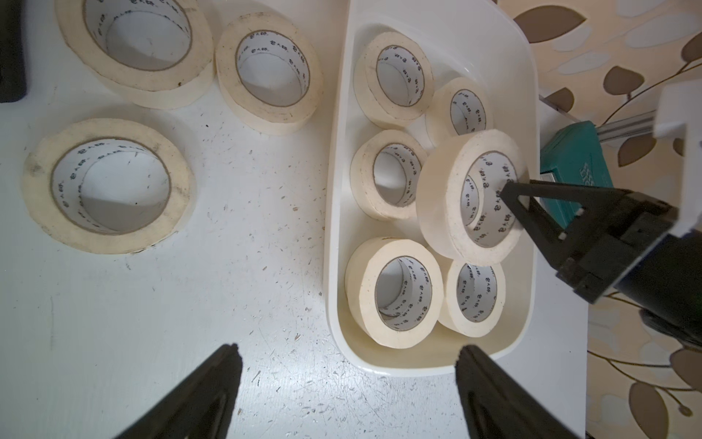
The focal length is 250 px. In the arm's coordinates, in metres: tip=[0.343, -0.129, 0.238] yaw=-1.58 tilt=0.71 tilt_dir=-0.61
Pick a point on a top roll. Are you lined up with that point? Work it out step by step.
Top roll: pixel (391, 49)
Going straight down, the gripper lands at: (269, 281)
Offset right in the picture ≈ 0.147 m
Offset up in the picture ≈ 0.294 m
Picture right, in the arm's axes = (cos(yaw), sin(yaw)) = (cos(-1.58), sin(-1.58)) = (-0.009, -1.000)
Picture up, in the arm's axes = (-sin(yaw), cos(yaw)) = (1.000, -0.009)
Move = offset right * picture right + offset up * picture up = 0.147 * (-0.009, -1.000) + 0.294 * (1.000, -0.009) = (0.293, -0.150) m
Target = tip + move = (0.343, -0.129) + (0.293, -0.150) = (0.636, -0.279) m
Distance to move = sqrt(0.293^2 + (-0.150)^2) = 0.329 m
Lined up (within 0.02 m)? 0.329 >= 0.02, so no
